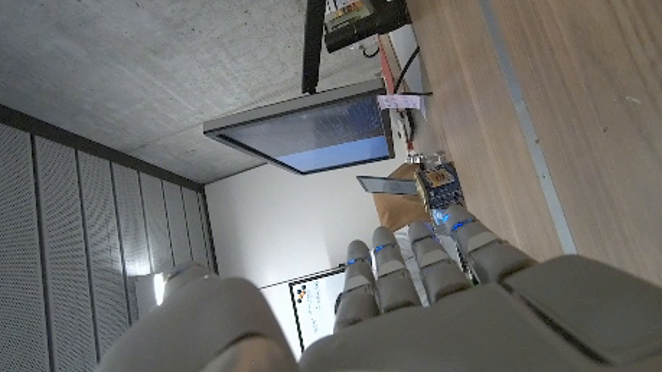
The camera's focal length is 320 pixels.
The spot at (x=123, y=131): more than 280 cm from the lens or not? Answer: no
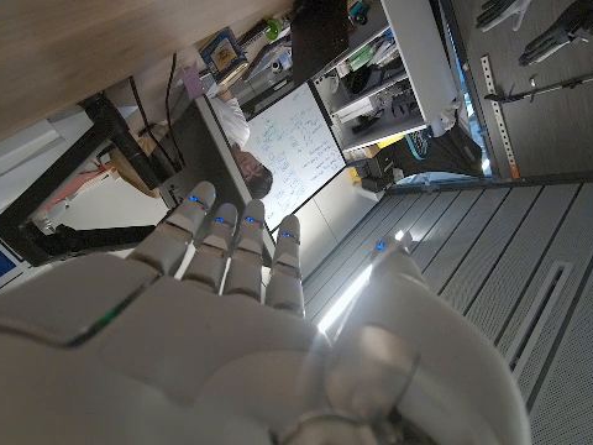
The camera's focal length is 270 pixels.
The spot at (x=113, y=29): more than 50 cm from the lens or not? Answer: no
